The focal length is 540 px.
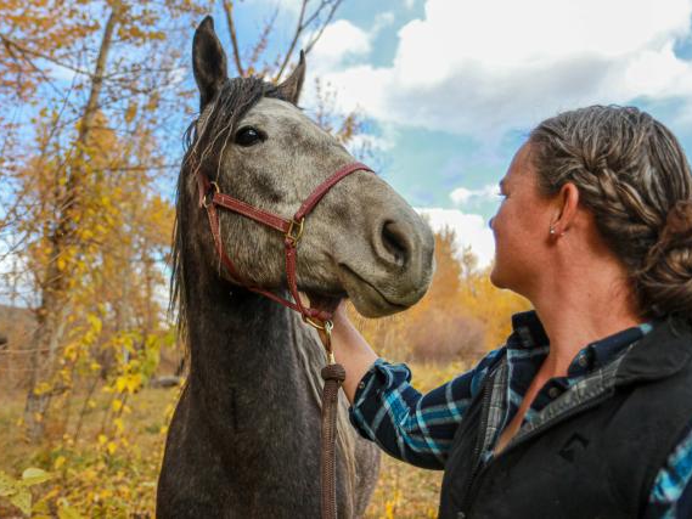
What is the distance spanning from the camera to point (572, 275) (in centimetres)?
143

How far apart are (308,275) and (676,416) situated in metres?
1.27

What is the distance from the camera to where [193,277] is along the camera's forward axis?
2.47 m

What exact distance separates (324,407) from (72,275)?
492 cm

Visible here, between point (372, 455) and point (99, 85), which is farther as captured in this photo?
point (99, 85)

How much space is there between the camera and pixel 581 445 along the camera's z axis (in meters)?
1.20

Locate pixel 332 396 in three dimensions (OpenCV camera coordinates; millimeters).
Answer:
(-49, 498, 1944)

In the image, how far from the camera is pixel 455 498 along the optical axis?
146 centimetres

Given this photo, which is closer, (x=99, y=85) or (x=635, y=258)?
(x=635, y=258)

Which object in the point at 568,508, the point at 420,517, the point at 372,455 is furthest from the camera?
the point at 420,517

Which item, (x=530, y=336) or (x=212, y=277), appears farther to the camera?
(x=212, y=277)

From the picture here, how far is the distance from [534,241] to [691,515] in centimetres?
72

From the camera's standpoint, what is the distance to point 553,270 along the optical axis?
1.48 m

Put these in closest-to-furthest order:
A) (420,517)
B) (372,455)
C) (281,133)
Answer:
1. (281,133)
2. (372,455)
3. (420,517)

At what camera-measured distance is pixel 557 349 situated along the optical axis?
57.8 inches

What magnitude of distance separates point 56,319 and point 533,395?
5920 mm

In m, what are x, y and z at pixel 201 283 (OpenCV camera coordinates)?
(-0.65, 0.11, 2.41)

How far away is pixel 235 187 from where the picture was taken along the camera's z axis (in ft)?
7.43

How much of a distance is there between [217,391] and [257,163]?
997mm

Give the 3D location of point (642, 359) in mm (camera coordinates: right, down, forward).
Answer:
(653, 220, 1196)

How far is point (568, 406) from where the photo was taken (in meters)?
1.25

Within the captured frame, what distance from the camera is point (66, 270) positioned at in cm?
568

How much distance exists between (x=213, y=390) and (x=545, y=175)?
162 cm
